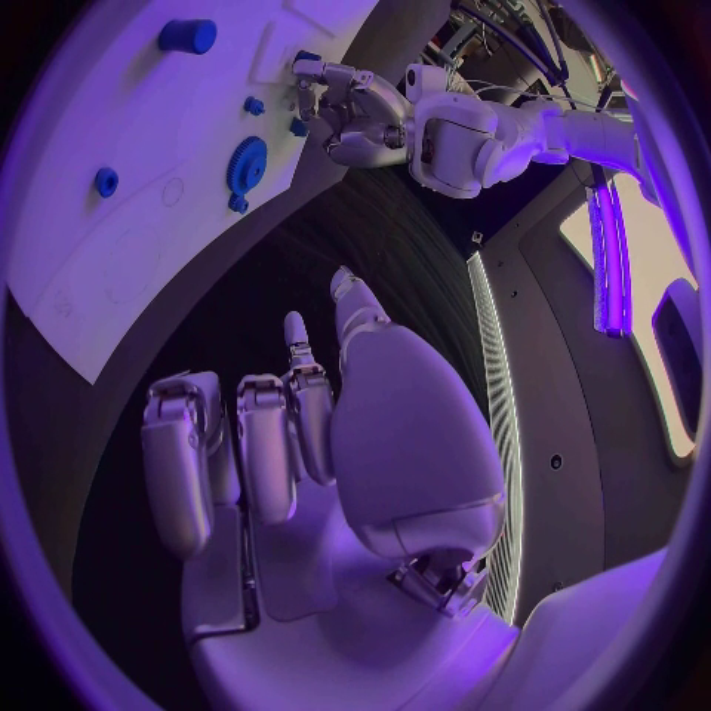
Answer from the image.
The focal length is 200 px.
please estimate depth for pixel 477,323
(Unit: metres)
1.925m

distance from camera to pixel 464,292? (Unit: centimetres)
200.0cm

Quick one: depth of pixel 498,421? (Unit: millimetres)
1268mm

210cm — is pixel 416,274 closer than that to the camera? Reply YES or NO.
YES

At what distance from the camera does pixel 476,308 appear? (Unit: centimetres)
208.3cm

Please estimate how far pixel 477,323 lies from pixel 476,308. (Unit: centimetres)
25.1cm

